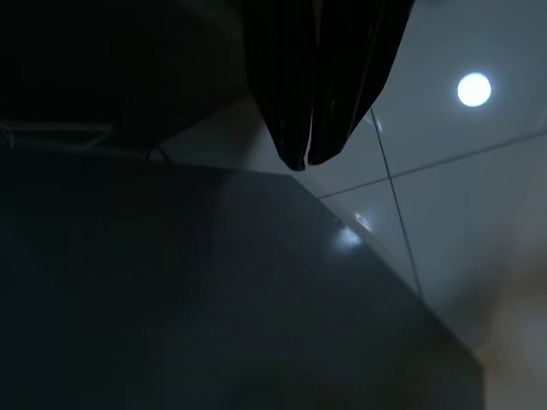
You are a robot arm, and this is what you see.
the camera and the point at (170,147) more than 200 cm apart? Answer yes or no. no
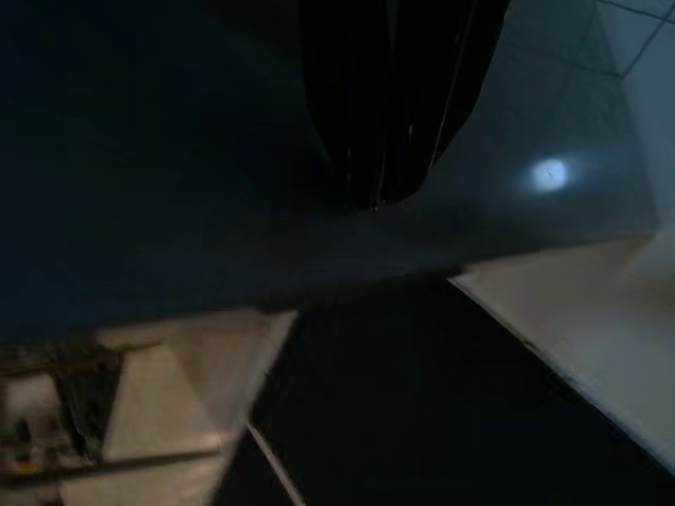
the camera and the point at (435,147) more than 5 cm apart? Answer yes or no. yes
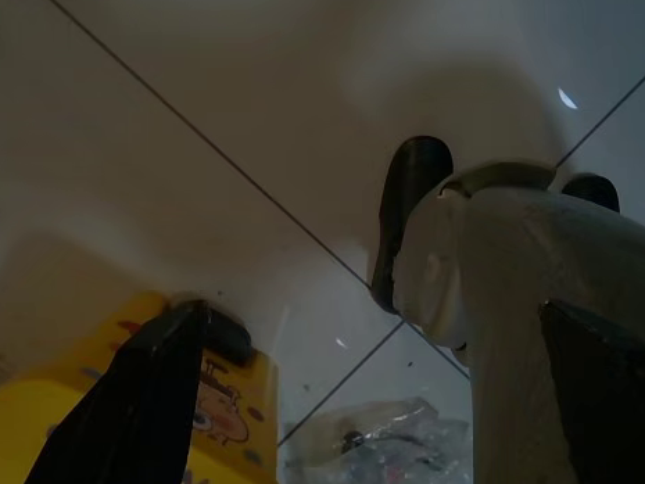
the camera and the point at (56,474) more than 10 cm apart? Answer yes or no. no
